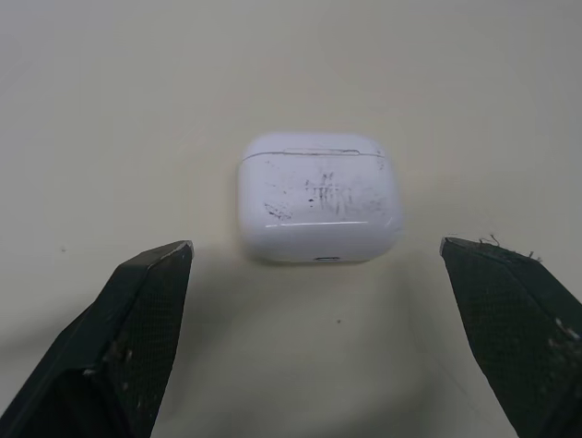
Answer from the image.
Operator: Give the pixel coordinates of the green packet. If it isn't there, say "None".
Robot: None
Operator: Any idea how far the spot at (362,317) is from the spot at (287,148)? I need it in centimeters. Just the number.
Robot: 5.4
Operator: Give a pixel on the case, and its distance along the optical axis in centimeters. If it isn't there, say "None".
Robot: (319,198), 10.0 cm
